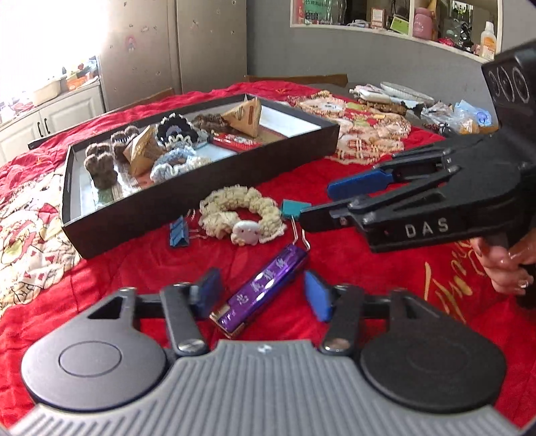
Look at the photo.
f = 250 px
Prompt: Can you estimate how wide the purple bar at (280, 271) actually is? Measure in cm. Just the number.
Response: 1.7

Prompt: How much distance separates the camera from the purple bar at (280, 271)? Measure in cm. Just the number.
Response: 16.0

